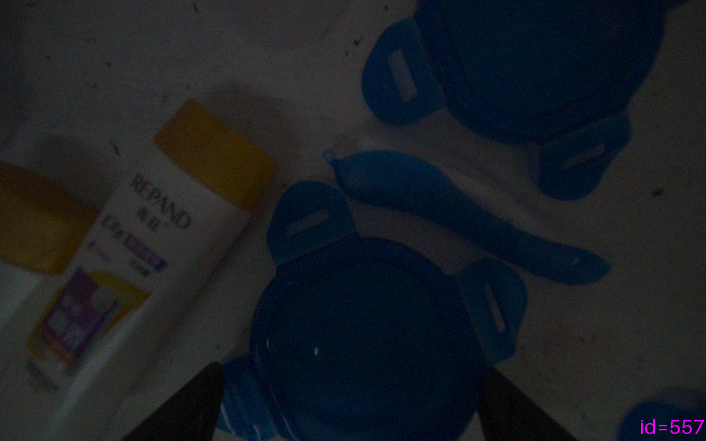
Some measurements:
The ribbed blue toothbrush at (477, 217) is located 2.9 inches from the end effector's fingertips.
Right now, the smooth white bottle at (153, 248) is 3.1 inches from the gripper tips.
